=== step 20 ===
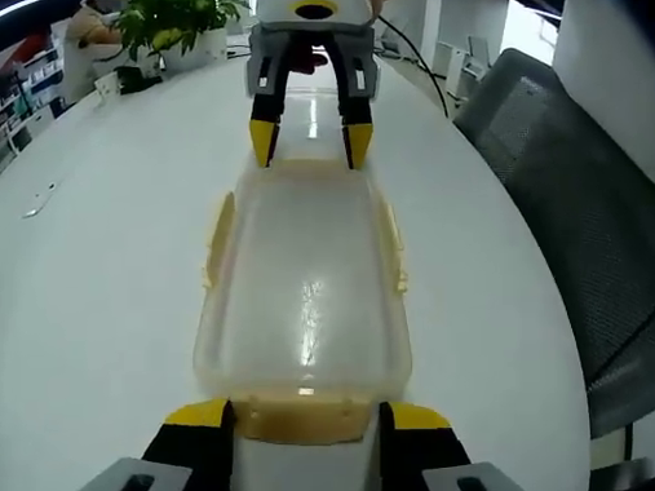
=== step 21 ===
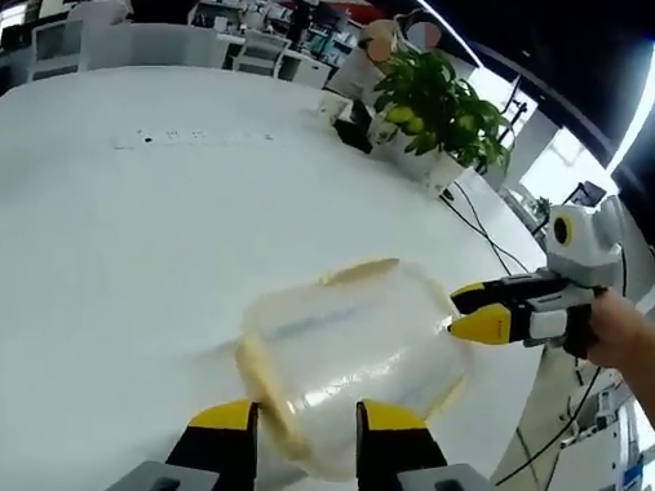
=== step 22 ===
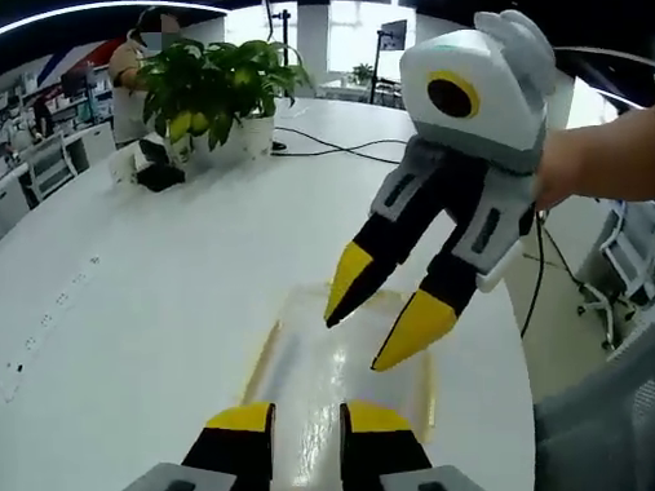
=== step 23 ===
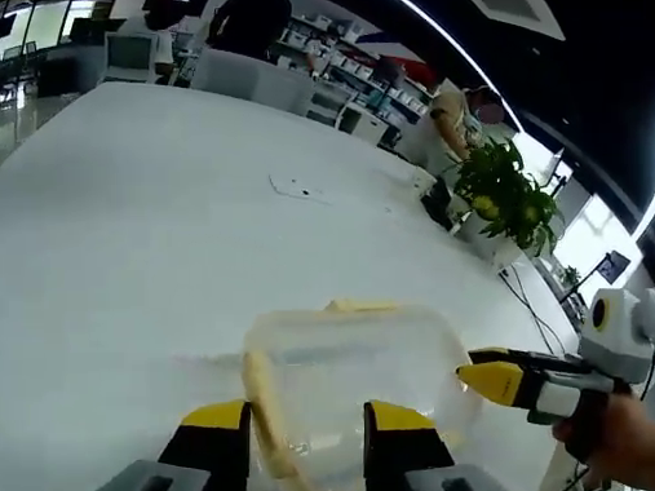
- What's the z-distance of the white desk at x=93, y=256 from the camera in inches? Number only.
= 6.8
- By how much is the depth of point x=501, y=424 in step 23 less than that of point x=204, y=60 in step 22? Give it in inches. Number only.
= 5.9
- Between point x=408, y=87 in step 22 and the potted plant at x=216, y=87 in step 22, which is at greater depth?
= potted plant at x=216, y=87 in step 22
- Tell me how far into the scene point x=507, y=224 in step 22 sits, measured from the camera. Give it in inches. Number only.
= 4.5
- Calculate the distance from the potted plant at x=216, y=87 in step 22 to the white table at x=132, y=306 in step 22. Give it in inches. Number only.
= 16.7
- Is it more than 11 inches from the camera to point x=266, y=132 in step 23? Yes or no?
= yes
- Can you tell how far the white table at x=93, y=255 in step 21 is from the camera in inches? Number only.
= 6.7
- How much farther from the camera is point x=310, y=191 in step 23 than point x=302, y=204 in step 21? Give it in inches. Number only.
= 3.8
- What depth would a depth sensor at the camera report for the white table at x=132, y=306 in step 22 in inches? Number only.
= 9.9
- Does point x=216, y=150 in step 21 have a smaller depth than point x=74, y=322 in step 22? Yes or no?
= no
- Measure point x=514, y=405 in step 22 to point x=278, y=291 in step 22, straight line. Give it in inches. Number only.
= 11.3
